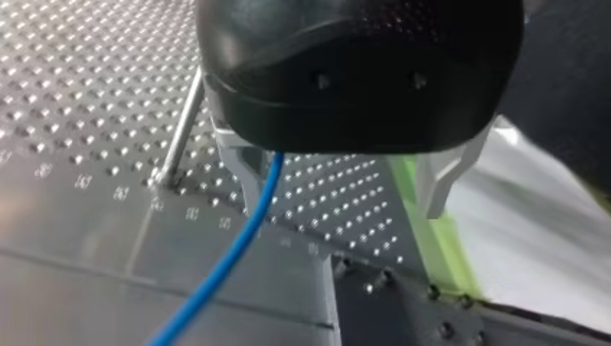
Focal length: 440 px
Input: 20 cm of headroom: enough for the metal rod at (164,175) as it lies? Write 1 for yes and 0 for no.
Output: 1
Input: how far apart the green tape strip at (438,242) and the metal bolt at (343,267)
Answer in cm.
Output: 12.4 cm
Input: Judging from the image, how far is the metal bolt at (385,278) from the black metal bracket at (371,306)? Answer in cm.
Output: 2.6 cm
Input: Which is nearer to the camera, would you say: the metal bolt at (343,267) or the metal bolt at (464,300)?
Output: the metal bolt at (343,267)
